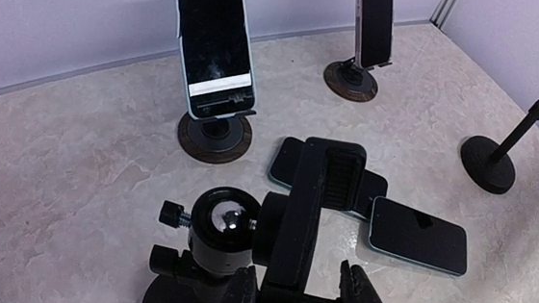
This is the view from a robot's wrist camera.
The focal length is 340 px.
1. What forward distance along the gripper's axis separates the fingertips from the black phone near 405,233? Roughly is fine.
21 cm
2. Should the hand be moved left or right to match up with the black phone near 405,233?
Right
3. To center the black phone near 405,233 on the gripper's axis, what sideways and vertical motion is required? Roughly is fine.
Right by 13 cm and down by 20 cm
